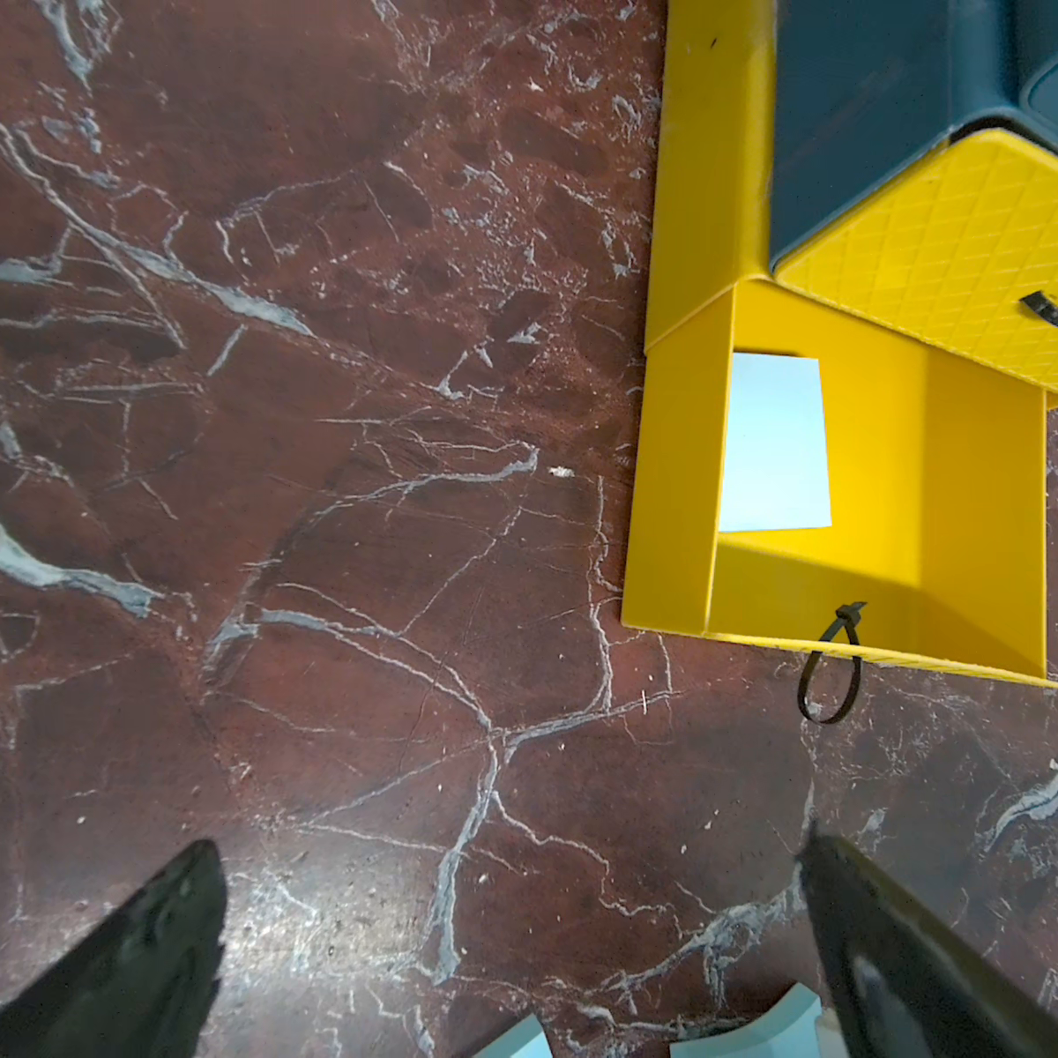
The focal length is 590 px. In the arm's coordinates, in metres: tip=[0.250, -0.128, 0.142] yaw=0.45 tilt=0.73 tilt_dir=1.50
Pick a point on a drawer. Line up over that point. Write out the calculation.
Drawer: at (775, 443)
Where the gripper would land: (369, 730)
Gap right in the picture: about 0.180 m
Gap up in the picture: about 0.113 m
Picture right, in the arm's axes = (cos(yaw), sin(yaw)) = (cos(0.45), sin(0.45)) = (0.900, 0.435)
Picture up, in the arm's axes = (-sin(yaw), cos(yaw)) = (-0.435, 0.900)
Move = gap right * picture right + gap up * picture up = 0.180 * (0.900, 0.435) + 0.113 * (-0.435, 0.900) = (0.113, 0.180) m
New position = tip + move = (0.250, -0.128) + (0.113, 0.180) = (0.363, 0.052) m
Distance to move = sqrt(0.113^2 + 0.180^2) = 0.213 m
Lined up before the move (within 0.02 m)? 0.213 >= 0.02, so no
